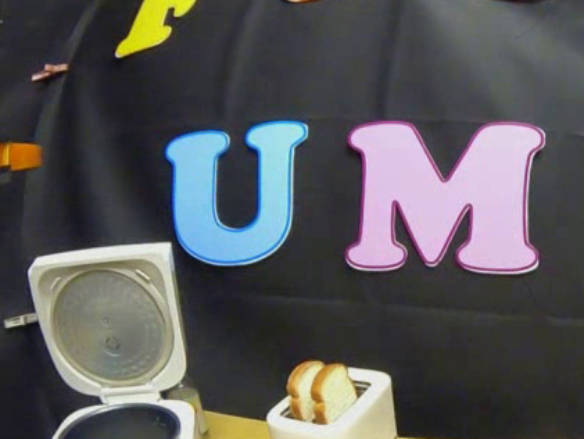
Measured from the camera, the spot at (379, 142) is 32.9in away.
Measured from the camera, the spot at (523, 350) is 27.8in away.
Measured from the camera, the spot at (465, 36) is 31.1in away.
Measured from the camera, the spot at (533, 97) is 28.8in away.
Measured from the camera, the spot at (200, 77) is 38.1in away.
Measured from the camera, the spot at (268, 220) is 35.9in away.
